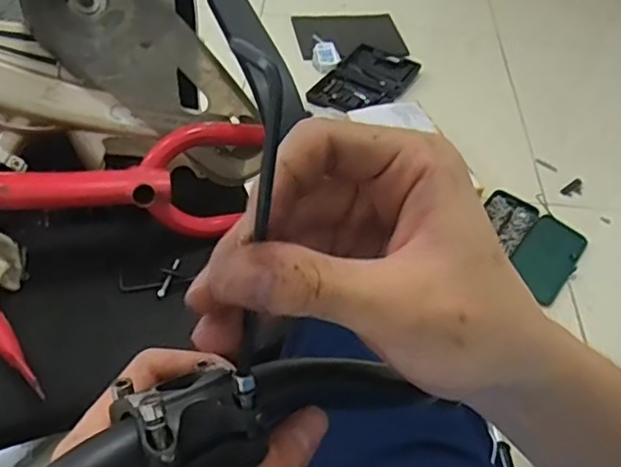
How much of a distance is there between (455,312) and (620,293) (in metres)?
1.311

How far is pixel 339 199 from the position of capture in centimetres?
21.3

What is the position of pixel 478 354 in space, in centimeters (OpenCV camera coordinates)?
(5.3, 3.8, 19.2)

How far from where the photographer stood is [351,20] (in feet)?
6.321

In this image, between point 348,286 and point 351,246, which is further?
point 351,246

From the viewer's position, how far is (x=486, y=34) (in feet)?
6.255

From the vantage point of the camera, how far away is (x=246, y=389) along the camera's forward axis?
8.14 inches

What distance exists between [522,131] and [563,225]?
14.10 inches

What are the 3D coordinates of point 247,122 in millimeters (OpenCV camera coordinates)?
(-76, -135, 738)

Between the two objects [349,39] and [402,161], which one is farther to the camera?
[349,39]

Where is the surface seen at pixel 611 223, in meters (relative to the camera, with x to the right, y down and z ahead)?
(0.714, -0.024, 1.440)

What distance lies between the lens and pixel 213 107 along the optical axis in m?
0.733

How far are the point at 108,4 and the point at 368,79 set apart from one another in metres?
1.124

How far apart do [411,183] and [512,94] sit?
5.495 ft

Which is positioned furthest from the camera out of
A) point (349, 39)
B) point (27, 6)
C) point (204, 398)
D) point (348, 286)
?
point (349, 39)

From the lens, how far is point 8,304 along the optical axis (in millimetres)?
645

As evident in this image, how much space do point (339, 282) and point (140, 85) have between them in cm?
58.7

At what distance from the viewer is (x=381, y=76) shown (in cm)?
174.9

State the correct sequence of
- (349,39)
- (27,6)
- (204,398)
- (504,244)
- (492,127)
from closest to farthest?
(204,398), (27,6), (504,244), (492,127), (349,39)

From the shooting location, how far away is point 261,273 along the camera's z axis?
0.167 meters

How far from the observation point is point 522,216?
1426 millimetres

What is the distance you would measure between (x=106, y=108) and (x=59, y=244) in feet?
0.564

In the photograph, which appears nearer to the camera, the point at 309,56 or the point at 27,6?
the point at 27,6
